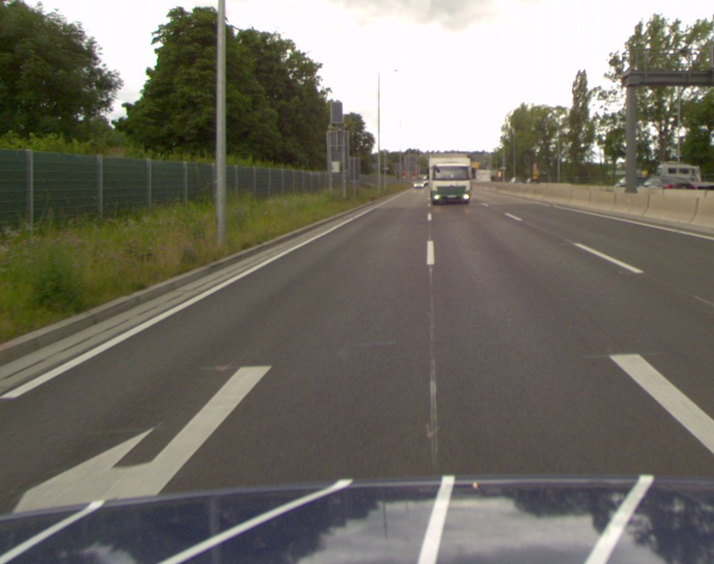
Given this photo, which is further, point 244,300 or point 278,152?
point 278,152

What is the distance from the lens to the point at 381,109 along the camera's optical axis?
166ft

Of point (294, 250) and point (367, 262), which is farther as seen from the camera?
point (294, 250)

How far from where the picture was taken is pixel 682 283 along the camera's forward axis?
842cm

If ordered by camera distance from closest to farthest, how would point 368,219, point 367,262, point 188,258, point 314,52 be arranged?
point 188,258, point 367,262, point 368,219, point 314,52

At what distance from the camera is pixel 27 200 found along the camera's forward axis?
511 inches

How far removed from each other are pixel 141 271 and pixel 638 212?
15921 millimetres

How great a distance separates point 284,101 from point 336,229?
2878cm

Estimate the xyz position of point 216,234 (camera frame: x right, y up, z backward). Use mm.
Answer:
(-2932, 1113, -13415)

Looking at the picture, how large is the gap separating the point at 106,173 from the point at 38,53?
11.0 m

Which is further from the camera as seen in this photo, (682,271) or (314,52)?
(314,52)

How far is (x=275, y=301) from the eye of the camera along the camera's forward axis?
885 centimetres

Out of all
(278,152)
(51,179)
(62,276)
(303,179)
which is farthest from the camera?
(278,152)

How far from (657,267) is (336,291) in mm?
5614

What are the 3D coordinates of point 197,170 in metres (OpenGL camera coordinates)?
(-5.99, 4.47, -23.72)

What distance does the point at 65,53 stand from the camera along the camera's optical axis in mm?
23526

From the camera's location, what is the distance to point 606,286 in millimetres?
8563

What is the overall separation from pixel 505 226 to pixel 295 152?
30.3 metres

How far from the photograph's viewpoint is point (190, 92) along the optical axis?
3704 centimetres

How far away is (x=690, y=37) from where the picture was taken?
56.9 meters

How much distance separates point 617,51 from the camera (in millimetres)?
63260

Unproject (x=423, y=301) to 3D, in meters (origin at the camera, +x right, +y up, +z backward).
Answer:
(0.98, -0.24, -8.22)

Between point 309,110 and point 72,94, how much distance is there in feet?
104
